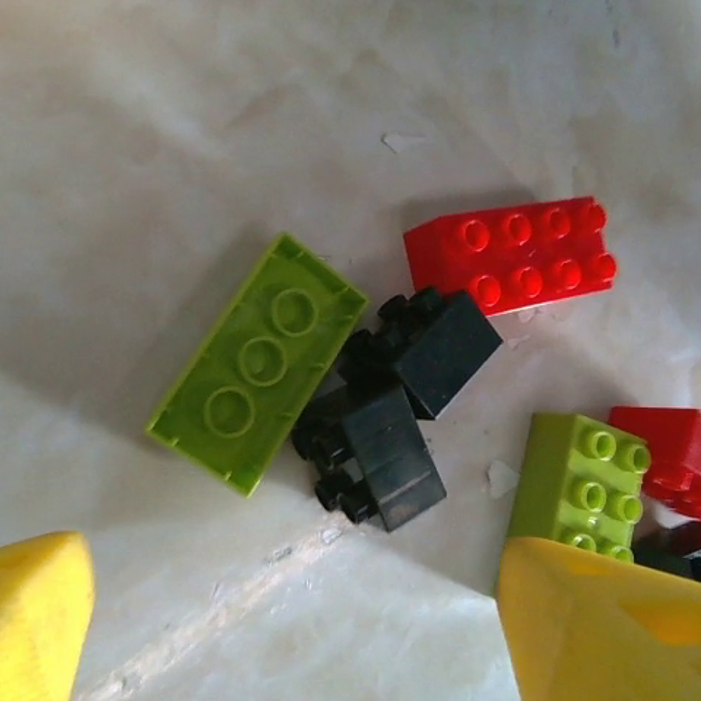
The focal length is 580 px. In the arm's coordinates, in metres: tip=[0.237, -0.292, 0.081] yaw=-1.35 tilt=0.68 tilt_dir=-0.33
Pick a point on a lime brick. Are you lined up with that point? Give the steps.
Lime brick: at (584, 466)
Going straight down, the gripper lands at: (200, 506)
Gap right in the image ≈ 0.116 m
Gap up in the image ≈ 0.010 m
Image right, in the arm's axes = (cos(yaw), sin(yaw)) = (cos(-1.35), sin(-1.35)) = (0.219, -0.976)
Image up, in the arm's axes = (-sin(yaw), cos(yaw)) = (0.976, 0.219)
Move = gap right * image right + gap up * image up = 0.116 * (0.219, -0.976) + 0.010 * (0.976, 0.219) = (0.035, -0.111) m
Goal = tip + move = (0.237, -0.292) + (0.035, -0.111) = (0.272, -0.403) m
Distance to move = sqrt(0.035^2 + (-0.111)^2) = 0.116 m
Lined up (within 0.02 m)? 0.116 >= 0.02, so no
